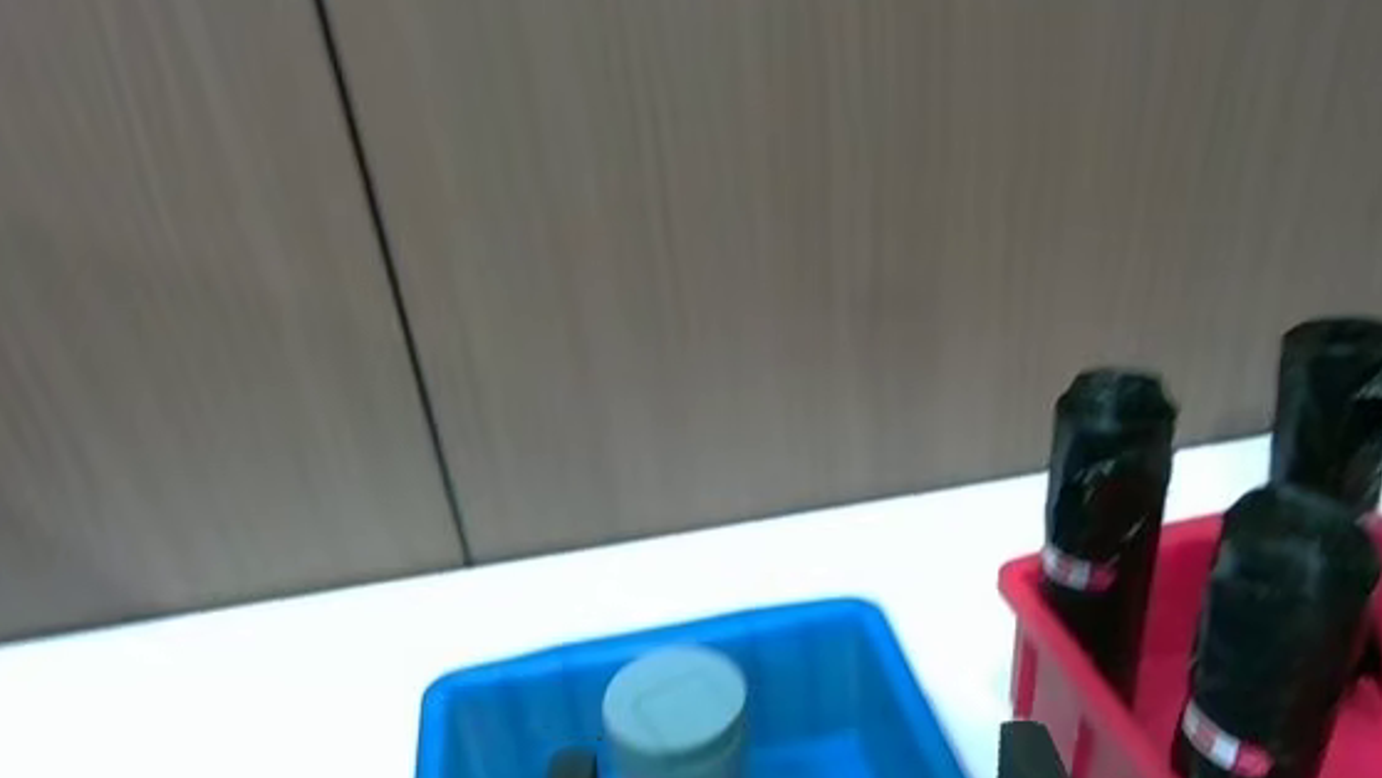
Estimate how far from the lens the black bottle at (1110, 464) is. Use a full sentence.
From where the picture was taken, the black bottle at (1110, 464) is about 33.0 cm away.
